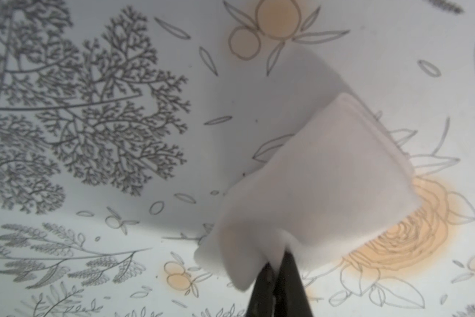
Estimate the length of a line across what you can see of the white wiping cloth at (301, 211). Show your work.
Real span ≈ 7.3 cm
Edge pixels: (226, 270), (392, 141)
Span in the image = √((392 − 226)² + (270 − 141)²) = 210 px
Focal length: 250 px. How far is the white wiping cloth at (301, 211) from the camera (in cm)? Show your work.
Depth = focal length × real span / span in the image = 250 × 7.3 / 210 = 8.7 cm
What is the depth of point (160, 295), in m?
0.111
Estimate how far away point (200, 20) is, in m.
0.066
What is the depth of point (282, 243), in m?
0.087
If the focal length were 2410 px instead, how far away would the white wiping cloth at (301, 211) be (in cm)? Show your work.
Depth = focal length × real span / span in the image = 2410 × 7.3 / 210 = 83.8 cm
